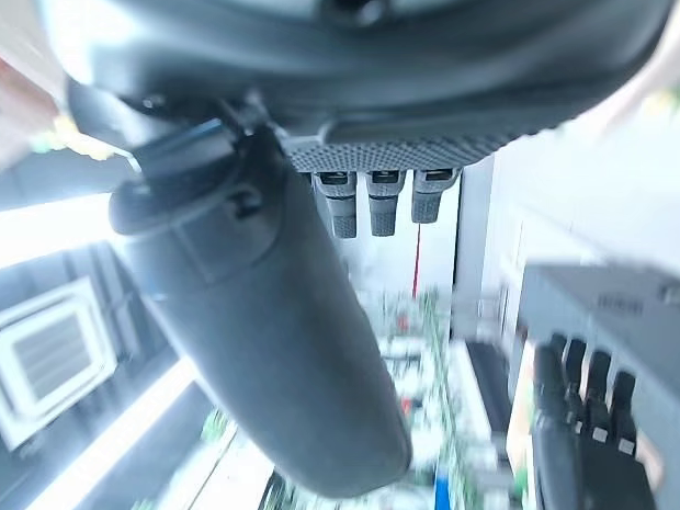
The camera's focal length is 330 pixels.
> The surface at (296, 435) — depth in centimeters? Return JSON.
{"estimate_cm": 7.9}
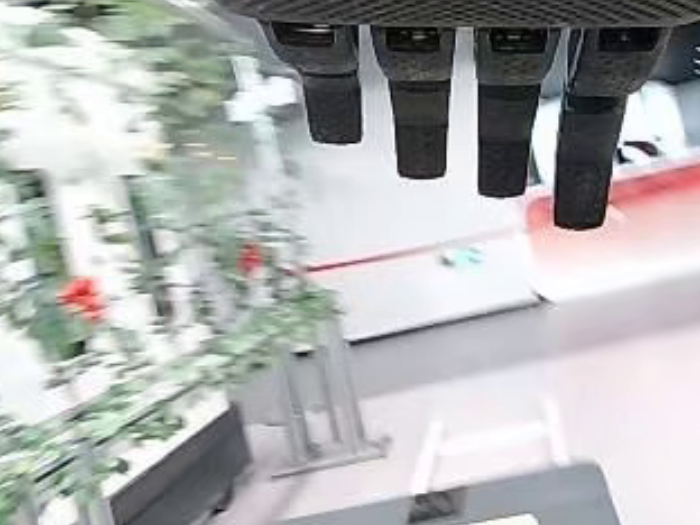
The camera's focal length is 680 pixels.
> The surface at (586, 79) — depth in centimeters? Return JSON.
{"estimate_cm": 13.1}
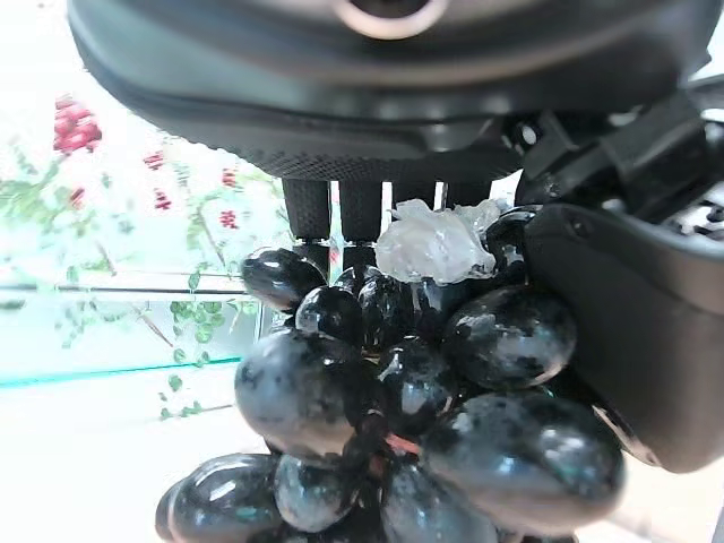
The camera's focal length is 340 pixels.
> The surface at (688, 373) — depth in centimeters? Return JSON.
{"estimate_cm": 7.4}
